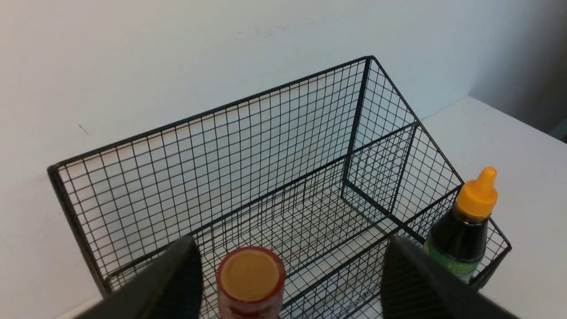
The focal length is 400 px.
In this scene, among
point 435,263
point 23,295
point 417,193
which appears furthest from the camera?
point 417,193

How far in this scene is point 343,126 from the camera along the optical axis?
0.633 meters

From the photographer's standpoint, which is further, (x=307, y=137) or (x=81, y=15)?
(x=307, y=137)

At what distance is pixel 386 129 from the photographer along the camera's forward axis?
71.4 cm

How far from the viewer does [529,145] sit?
80.1cm

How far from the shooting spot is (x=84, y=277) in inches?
17.77

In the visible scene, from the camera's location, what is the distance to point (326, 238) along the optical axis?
1.906 feet

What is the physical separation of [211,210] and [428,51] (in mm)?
466

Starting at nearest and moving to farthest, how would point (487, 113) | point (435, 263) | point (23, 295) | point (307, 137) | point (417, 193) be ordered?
point (435, 263) → point (23, 295) → point (307, 137) → point (417, 193) → point (487, 113)

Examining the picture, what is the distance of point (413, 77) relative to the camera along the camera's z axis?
0.716m

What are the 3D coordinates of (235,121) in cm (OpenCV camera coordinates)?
(-5.8, -5.0, 46.3)

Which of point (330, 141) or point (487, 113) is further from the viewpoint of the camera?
point (487, 113)

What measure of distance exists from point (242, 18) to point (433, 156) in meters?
0.490

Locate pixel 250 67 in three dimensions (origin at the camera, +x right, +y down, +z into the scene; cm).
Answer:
(-4.1, -11.2, 46.1)

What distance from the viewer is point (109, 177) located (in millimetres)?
383

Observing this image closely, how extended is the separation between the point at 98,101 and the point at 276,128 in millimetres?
222

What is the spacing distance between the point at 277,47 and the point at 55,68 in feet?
0.773

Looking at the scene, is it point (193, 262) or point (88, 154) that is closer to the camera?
point (193, 262)

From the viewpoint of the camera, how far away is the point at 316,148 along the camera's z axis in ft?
1.981

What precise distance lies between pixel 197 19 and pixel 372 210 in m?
0.394

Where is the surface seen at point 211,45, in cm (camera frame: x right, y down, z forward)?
(-7.6, -12.3, 41.3)

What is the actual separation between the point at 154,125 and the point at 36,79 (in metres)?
0.117

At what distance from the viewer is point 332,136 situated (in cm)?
62.6
